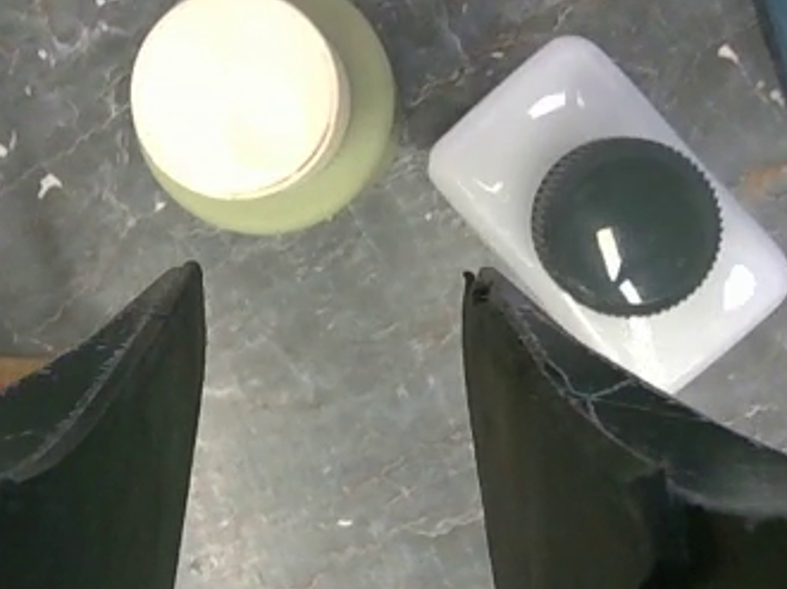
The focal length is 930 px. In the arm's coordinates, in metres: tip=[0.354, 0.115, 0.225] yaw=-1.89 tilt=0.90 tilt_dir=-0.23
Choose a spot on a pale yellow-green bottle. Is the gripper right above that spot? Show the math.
Pale yellow-green bottle: at (261, 82)
Where the gripper would land: (396, 238)
Offset right in the image: about -0.022 m
Offset up in the image: about 0.041 m
Image right, in the arm's axes = (cos(yaw), sin(yaw)) = (cos(-1.89), sin(-1.89)) = (-0.314, -0.949)
Image up, in the arm's axes = (-sin(yaw), cos(yaw)) = (0.949, -0.314)
Move = offset right * image right + offset up * image up = -0.022 * (-0.314, -0.949) + 0.041 * (0.949, -0.314) = (0.046, 0.008) m
Target = tip + move = (0.354, 0.115) + (0.046, 0.008) = (0.400, 0.123) m
Length of the move = sqrt(0.046^2 + 0.008^2) = 0.047 m
Lined up (within 0.02 m)? 0.047 >= 0.02, so no
